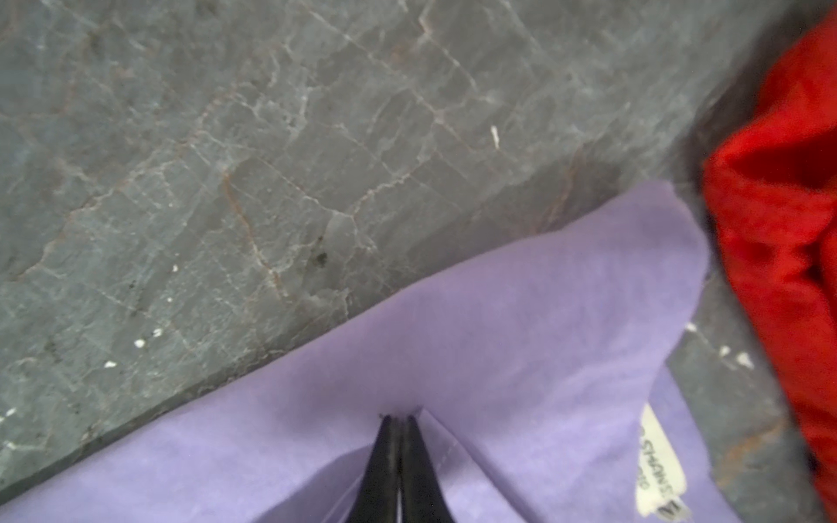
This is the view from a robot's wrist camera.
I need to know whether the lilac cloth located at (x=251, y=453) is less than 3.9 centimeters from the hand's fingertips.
No
